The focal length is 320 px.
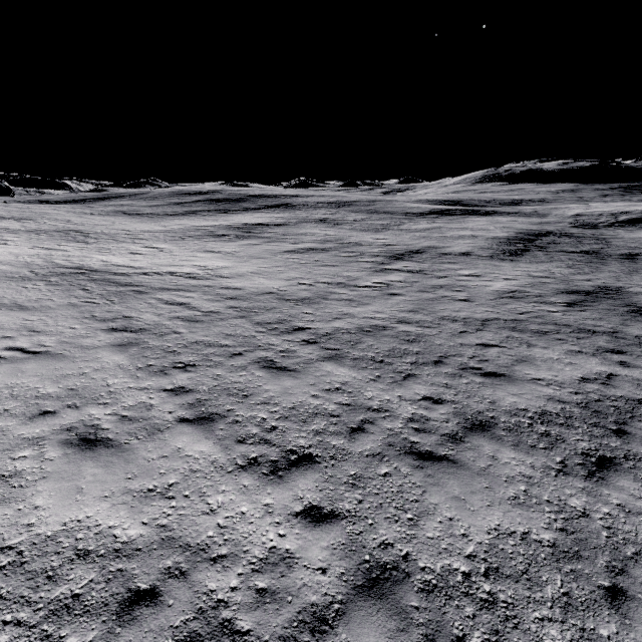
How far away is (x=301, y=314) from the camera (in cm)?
1239

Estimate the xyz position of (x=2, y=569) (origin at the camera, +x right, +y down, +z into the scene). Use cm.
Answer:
(-362, 282, 365)

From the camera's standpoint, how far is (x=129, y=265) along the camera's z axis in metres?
18.2

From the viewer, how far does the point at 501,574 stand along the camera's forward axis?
4.28 m

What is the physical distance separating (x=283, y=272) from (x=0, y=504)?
15606mm

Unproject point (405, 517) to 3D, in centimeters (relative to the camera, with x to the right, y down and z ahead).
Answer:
(130, 300, 491)

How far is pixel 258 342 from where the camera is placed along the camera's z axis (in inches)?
388

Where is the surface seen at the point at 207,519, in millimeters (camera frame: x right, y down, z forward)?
(-1610, 2801, 4539)

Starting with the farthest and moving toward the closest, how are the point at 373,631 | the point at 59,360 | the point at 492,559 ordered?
1. the point at 59,360
2. the point at 492,559
3. the point at 373,631

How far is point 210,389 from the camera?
24.2ft

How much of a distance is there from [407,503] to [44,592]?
4.71 meters

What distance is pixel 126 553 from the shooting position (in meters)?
3.99

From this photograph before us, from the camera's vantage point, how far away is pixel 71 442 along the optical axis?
5.43m

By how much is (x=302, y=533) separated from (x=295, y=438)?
1822 millimetres

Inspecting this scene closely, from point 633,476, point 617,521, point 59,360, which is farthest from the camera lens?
point 59,360

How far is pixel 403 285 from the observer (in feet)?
55.6

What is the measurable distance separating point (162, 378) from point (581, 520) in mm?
8455

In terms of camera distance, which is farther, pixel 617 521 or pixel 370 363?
pixel 370 363

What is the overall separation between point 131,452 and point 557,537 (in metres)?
6.83

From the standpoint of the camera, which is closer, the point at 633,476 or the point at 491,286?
the point at 633,476

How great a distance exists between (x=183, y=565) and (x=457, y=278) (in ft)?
59.2

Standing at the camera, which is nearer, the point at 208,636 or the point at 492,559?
the point at 208,636

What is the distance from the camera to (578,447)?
6551 millimetres
